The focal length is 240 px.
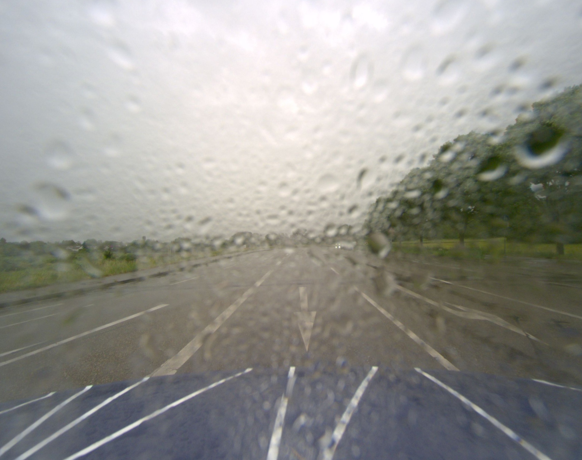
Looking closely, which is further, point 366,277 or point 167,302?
point 366,277

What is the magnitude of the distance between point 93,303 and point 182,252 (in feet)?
60.1

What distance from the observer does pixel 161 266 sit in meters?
18.0

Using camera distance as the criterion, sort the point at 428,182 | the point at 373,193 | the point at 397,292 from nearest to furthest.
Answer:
the point at 397,292 → the point at 428,182 → the point at 373,193

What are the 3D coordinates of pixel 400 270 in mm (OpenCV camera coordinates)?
(5648, 2125, 12445)

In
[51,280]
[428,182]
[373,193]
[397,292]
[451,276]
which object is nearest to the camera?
[397,292]

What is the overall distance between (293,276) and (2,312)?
9973mm

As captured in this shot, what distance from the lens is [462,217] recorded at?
25957 mm

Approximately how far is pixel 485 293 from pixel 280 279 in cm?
733

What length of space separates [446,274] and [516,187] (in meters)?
10.8

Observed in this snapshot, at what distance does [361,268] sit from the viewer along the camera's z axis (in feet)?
45.0

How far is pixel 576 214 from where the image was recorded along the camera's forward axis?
42281mm

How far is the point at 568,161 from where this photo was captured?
1575cm

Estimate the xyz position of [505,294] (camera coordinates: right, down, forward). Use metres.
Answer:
(6.02, 1.83, 6.70)

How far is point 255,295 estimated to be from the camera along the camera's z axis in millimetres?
7684

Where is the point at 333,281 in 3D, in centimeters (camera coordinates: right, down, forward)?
(176, 213, 993)

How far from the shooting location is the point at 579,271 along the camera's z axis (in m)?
11.3

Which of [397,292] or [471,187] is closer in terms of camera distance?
[397,292]

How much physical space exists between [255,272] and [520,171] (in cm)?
1779

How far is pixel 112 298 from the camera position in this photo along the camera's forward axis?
8689 mm

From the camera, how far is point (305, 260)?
20.2 metres

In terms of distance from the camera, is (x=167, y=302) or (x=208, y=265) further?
(x=208, y=265)

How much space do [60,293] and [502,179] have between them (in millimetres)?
26623
